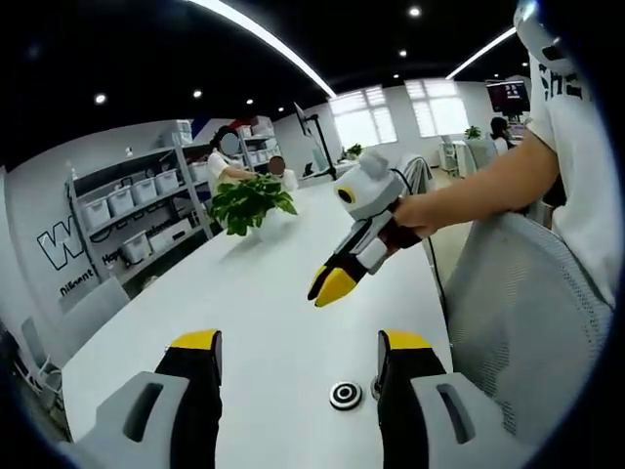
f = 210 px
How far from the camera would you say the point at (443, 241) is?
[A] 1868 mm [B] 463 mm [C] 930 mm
A
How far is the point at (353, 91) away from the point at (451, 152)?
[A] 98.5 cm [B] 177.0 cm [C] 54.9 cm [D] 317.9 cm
D
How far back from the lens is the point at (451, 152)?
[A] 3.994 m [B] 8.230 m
A
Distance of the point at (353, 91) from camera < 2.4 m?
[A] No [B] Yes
A
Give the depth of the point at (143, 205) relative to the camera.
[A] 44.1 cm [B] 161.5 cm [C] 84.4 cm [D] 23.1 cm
B
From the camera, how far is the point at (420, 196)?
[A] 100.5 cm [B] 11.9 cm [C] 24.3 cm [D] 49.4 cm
C
